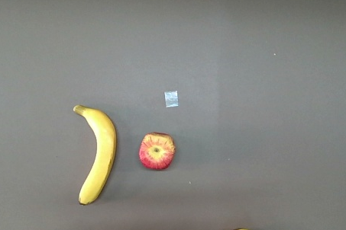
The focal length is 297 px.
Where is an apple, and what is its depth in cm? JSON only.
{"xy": [156, 151], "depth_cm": 52.8}
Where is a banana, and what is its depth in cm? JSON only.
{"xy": [98, 155], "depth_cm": 55.2}
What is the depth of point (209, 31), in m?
0.563
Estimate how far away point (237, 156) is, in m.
0.586
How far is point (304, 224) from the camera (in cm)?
59.9
